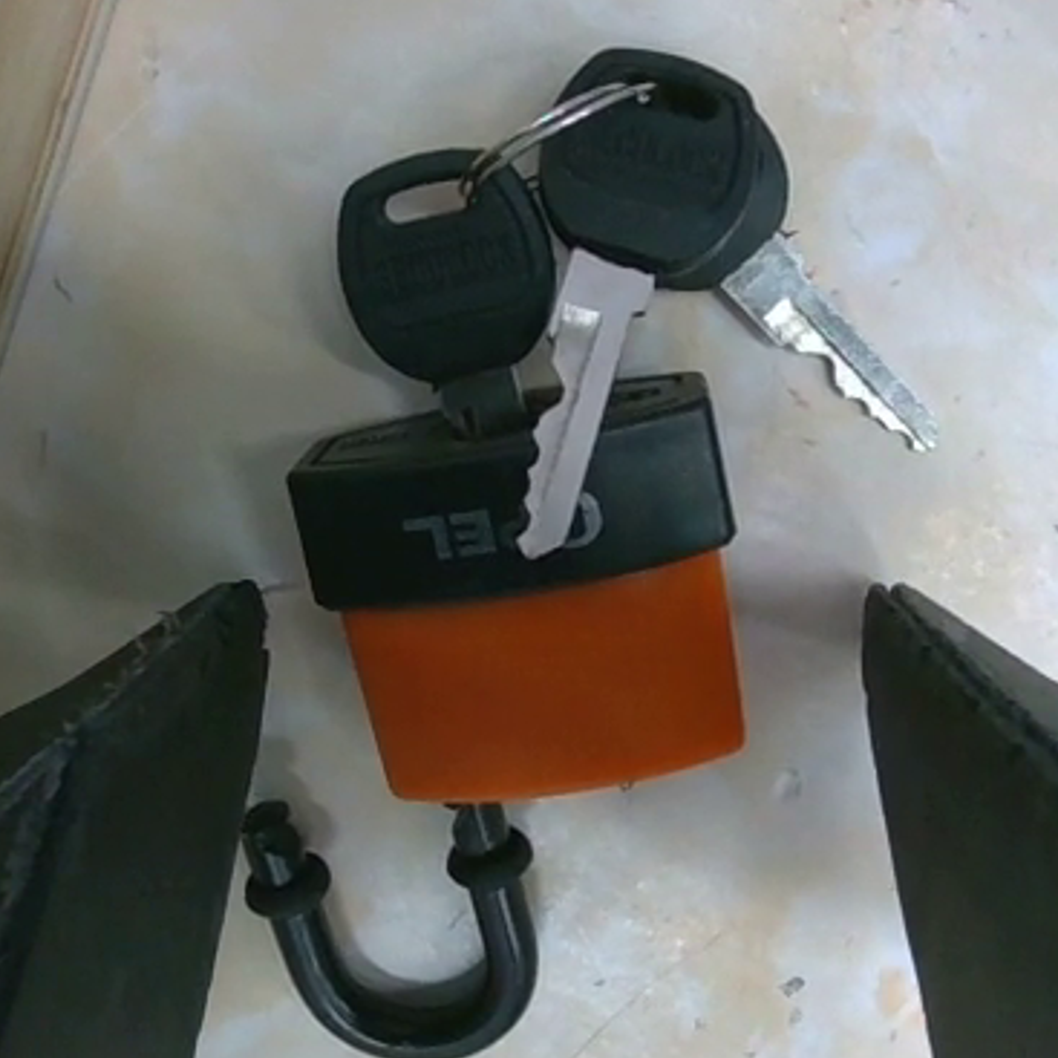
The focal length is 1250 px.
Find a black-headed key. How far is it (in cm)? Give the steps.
Position in the image: (442, 283)
Opposite edges: (446, 151), (446, 410)
Size in the image = 410 - 151 = 259 px
Real size ≈ 2.7 cm
Distance = focal length · real size / size in the image = 1250 · 2.7 / 259 = 13.0 cm
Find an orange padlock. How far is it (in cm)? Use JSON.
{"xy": [546, 658], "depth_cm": 13.3}
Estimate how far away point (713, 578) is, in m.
0.132
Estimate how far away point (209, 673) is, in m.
0.127
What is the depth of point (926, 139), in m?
0.141
